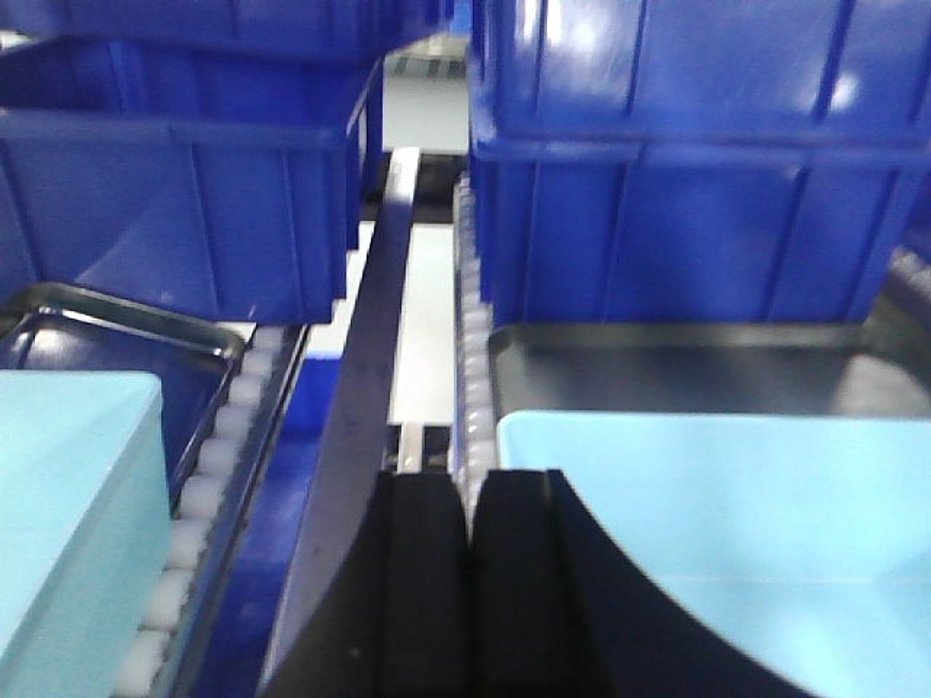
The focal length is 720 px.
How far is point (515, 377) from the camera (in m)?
0.558
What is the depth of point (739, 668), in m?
0.069
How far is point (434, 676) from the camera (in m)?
0.073
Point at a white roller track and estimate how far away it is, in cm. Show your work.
Position in the image: (218, 458)
Endpoints: (179, 506), (216, 519)
Apparent span = √((216 − 179)² + (519 − 506)²) = 39 px
True span ≈ 2.4 cm
Depth = focal length × true span ÷ apparent span = 720 × 2.4 ÷ 39 = 44.3 cm
